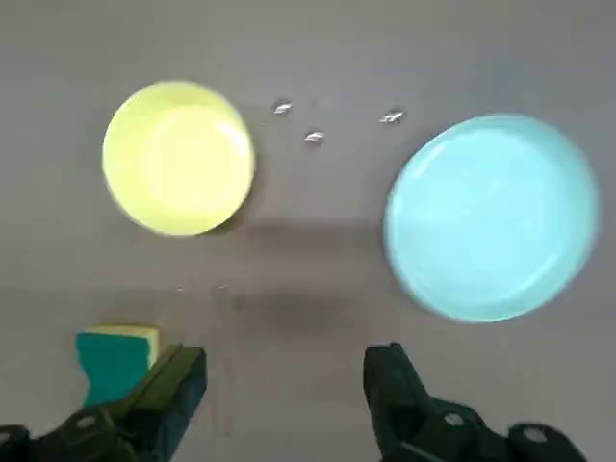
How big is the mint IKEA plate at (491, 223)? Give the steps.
True size ≈ 18.9 cm
Opposite edges: (392, 268), (589, 170)
Size in pixels = sqrt((589 - 392)^2 + (268 - 170)^2) = 220 px
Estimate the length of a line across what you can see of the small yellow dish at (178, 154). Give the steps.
True size ≈ 12.0 cm
Opposite edges: (178, 82), (178, 235)
Size in pixels = 235 - 82 = 153 px
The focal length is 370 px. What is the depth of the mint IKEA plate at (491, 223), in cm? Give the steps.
Depth = focal length * true size / size in pixels = 370 * 18.9 / 220 = 31.8 cm
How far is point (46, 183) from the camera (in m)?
0.343
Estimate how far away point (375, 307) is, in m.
0.362
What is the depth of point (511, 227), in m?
0.347
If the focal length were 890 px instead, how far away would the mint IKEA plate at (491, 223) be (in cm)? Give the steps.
Depth = focal length * true size / size in pixels = 890 * 18.9 / 220 = 76.5 cm
